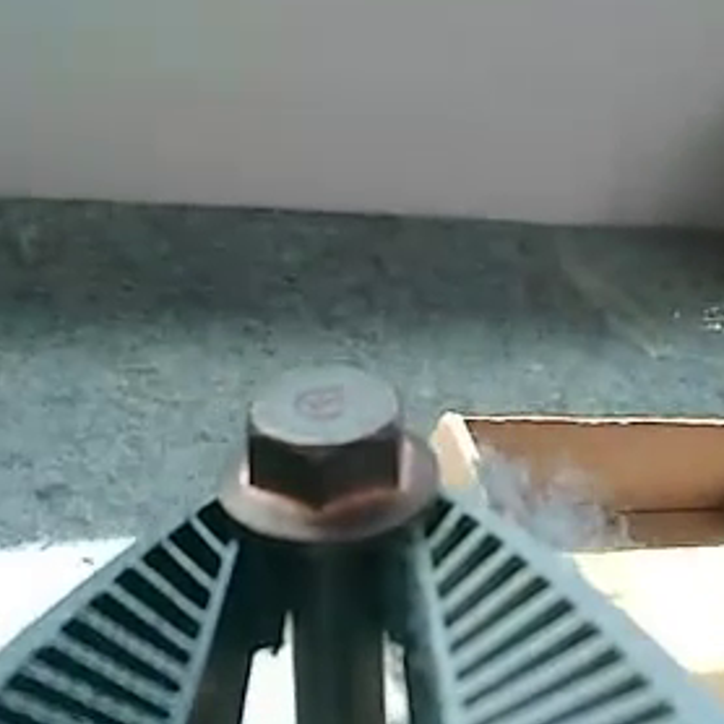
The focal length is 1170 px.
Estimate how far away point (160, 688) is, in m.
0.10
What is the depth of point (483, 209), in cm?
60.4
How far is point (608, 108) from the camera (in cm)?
58.6
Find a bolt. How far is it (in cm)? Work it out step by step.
Pixel: (326, 433)
Endpoints: (248, 438), (402, 438)
Size in pixels = 402 - 248 = 154 px
Real size ≈ 1.5 cm
Distance = focal length * real size / size in pixels = 1170 * 1.5 / 154 = 11.4 cm
